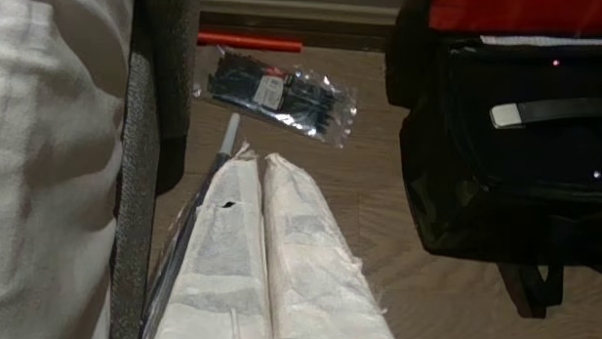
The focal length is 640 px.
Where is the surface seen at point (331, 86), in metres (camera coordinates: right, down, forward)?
(0.037, -0.118, 0.937)

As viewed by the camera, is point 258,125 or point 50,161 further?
point 258,125

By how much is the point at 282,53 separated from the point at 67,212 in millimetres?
671

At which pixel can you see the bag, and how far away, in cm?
[549,208], 73.1 cm

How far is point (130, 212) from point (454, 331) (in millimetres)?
468

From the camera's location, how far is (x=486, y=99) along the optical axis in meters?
0.777

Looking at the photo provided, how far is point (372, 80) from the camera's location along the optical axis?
3.138 ft

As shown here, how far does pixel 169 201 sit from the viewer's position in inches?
32.01

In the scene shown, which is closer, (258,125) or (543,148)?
(543,148)

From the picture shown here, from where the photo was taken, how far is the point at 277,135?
2.923 feet

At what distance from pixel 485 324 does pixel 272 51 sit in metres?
0.476

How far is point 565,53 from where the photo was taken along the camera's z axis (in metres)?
0.822

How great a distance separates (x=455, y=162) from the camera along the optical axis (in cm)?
75.1

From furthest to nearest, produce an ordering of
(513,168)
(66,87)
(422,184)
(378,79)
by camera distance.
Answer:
(378,79)
(422,184)
(513,168)
(66,87)

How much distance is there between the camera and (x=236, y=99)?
2.972 feet

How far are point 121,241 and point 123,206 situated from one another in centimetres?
2.9

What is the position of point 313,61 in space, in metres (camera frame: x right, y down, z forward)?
(0.012, -0.158, 0.956)

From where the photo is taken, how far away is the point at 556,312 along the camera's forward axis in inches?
32.54
